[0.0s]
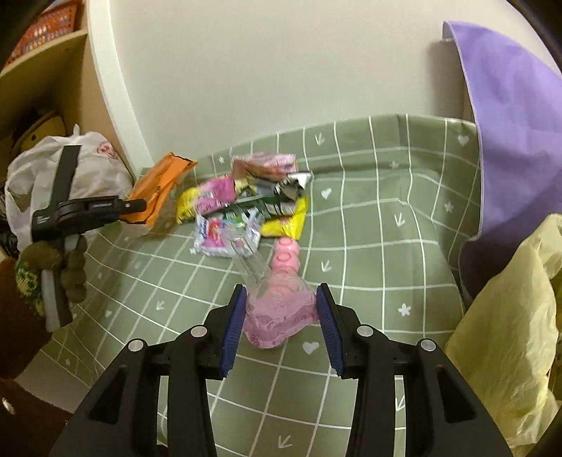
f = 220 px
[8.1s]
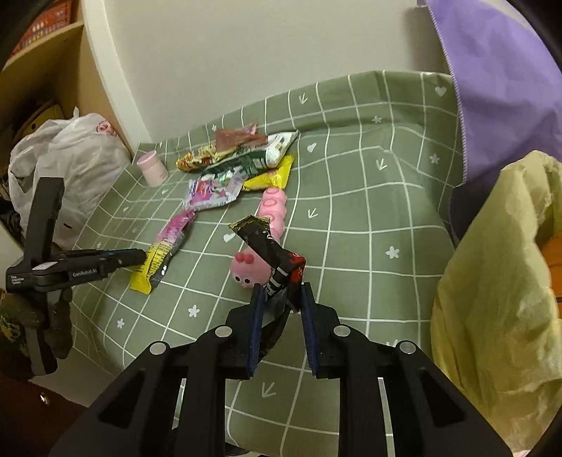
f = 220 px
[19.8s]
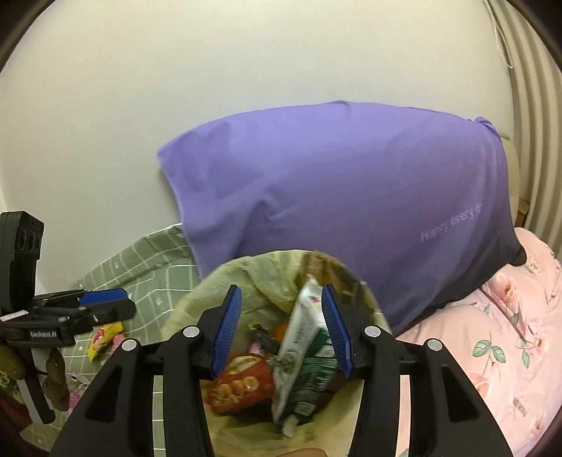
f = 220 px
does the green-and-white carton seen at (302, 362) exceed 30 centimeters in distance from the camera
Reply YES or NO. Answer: NO
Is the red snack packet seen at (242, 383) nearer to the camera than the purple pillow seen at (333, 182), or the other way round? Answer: The red snack packet
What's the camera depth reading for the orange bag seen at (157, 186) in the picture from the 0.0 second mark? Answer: Approximately 28.0 centimeters
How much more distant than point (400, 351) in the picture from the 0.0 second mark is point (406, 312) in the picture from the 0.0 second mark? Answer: Approximately 12.4 centimeters
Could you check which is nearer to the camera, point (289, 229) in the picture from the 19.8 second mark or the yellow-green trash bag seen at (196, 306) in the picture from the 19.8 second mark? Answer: The yellow-green trash bag seen at (196, 306) in the picture from the 19.8 second mark
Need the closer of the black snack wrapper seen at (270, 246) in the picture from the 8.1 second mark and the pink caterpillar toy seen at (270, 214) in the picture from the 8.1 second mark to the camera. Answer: The black snack wrapper
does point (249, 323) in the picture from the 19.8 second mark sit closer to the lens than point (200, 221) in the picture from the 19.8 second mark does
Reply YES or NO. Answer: YES
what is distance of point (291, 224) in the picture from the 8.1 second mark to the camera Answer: Approximately 25.6 centimeters
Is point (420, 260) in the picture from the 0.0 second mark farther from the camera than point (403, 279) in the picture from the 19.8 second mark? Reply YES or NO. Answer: NO
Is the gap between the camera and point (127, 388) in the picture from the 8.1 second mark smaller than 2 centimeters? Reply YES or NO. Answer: NO
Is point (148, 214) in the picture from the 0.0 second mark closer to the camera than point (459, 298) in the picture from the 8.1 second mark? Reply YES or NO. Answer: NO
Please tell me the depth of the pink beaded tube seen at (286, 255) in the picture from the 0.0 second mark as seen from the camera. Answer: Approximately 24.2 centimeters
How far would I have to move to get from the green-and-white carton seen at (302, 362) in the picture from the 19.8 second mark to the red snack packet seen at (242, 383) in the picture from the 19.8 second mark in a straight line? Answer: Approximately 8.5 centimeters
